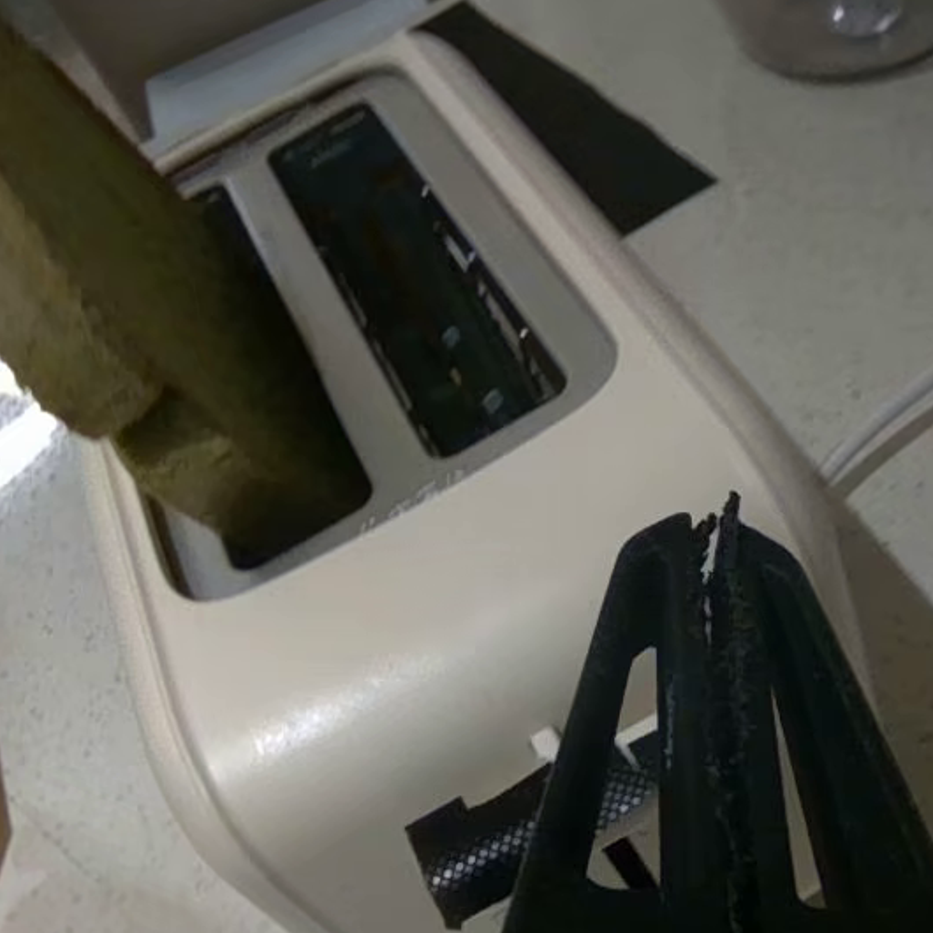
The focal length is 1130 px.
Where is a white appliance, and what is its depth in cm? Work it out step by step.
Pixel: (349, 675)
Edges: (148, 742), (665, 292)
Size in the image = sqrt((665 - 148)^2 + (742 - 292)^2) = 685 px
Actual size ≈ 12.6 cm
Depth = focal length * actual size / size in the image = 1130 * 12.6 / 685 = 20.8 cm
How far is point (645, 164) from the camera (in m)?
0.516
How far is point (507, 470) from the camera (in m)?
0.203
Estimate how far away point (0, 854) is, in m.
0.397
